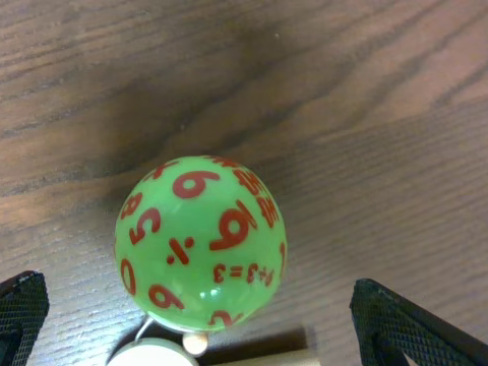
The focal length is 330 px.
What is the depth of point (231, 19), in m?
0.174
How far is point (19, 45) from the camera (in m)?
0.170
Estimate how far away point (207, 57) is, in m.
0.172
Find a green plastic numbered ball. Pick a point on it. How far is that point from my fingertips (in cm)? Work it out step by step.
Where the fingertips would meet: at (195, 302), depth ~ 9.5 cm
Green plastic numbered ball: at (199, 244), depth ~ 9.8 cm
Forward = object depth - fingertip depth = 9.8 - 9.5 = 0.3 cm
Right of the fingertips ~ 0.1 cm
Down from the fingertips ~ -1.6 cm
Distance = sqrt(forward**2 + right**2 + down**2) = sqrt(0.3**2 + 0.1**2 + (-1.6)**2) = 1.6 cm
